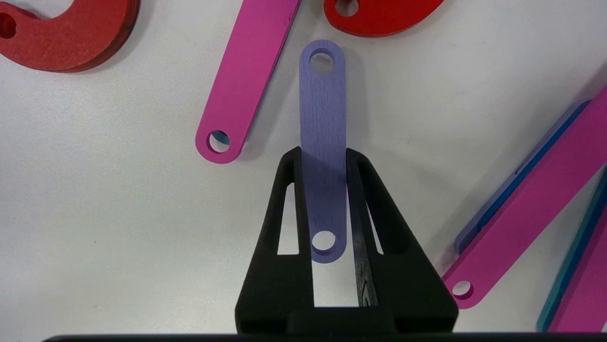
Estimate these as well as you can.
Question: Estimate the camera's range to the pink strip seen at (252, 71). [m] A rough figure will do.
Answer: 0.12 m

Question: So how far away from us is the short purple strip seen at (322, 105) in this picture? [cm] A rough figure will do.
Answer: 12 cm

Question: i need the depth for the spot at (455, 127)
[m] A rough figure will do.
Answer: 0.14 m

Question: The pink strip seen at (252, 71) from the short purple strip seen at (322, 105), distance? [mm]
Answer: 32 mm

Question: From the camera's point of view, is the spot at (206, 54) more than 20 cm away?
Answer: no

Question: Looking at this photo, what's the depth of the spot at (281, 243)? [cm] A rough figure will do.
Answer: 15 cm

